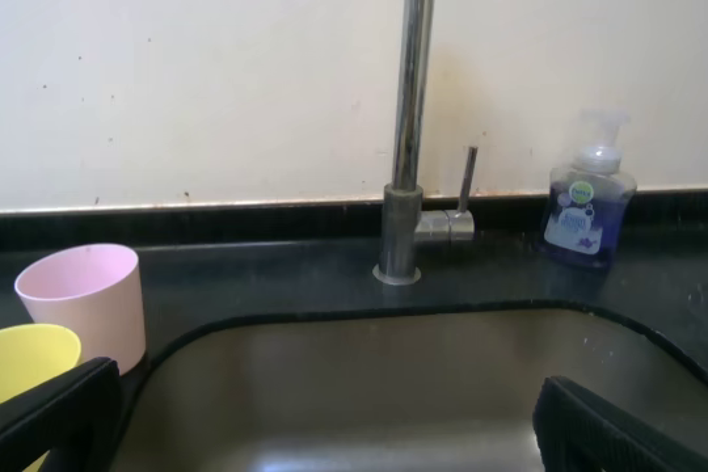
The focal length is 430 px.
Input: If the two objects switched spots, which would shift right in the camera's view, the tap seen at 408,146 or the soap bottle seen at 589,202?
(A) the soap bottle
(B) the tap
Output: B
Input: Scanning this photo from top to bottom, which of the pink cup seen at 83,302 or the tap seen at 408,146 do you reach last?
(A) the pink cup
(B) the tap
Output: A
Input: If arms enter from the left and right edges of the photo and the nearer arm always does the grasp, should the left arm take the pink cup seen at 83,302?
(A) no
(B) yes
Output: B
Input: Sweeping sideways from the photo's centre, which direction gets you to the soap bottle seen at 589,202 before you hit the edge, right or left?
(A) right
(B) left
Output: A
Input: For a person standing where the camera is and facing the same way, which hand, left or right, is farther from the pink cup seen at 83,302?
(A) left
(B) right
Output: B
